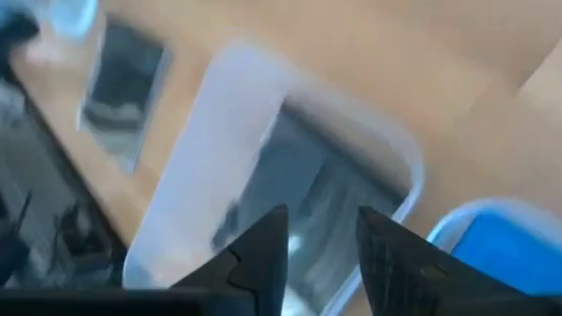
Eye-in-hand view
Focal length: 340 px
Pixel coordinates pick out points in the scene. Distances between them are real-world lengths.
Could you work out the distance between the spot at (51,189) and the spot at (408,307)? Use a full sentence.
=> A string stretched from the spot at (51,189) to the spot at (408,307) would measure 530mm.
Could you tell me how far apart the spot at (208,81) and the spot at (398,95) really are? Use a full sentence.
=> The Euclidean distance from the spot at (208,81) to the spot at (398,95) measures 179mm.
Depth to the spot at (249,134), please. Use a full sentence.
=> In this image, the depth of the spot at (249,134) is roughly 292mm.
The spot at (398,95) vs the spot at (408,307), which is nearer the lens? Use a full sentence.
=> Out of the spot at (398,95) and the spot at (408,307), closest to the camera is the spot at (408,307).
